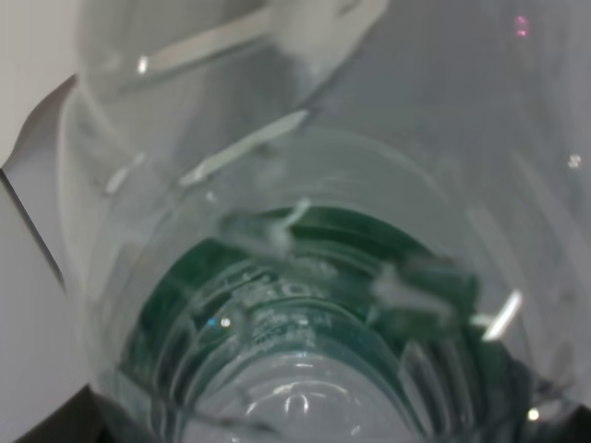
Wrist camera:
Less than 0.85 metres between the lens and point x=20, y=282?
Yes

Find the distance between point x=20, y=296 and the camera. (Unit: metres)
About 0.339 metres

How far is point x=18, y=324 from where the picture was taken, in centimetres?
About 33.6 centimetres

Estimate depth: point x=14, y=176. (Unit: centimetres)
About 34.6 centimetres

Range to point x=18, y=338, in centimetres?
About 33.5 centimetres

